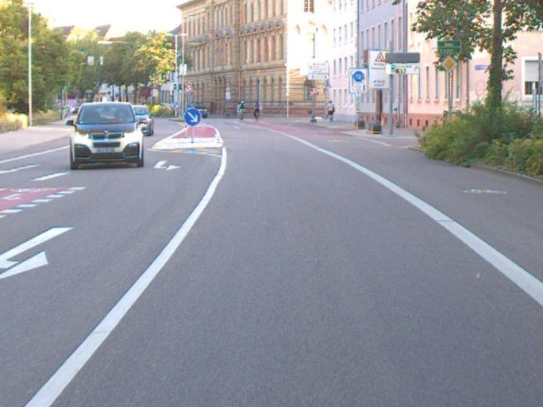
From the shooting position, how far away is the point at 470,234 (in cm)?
1537

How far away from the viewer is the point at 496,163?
32401 mm

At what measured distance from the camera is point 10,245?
14398mm

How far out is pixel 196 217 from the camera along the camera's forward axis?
17454 millimetres

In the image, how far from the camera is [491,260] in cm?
1268

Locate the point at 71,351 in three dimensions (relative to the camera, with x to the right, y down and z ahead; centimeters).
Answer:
(-124, 87, 818)

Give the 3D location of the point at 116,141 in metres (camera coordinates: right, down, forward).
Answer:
(-3.81, -1.46, 31.83)

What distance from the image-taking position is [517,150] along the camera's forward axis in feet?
97.0

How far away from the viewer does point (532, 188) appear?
24.6 metres

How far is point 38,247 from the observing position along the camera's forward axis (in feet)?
46.1

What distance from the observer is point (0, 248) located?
14002 millimetres
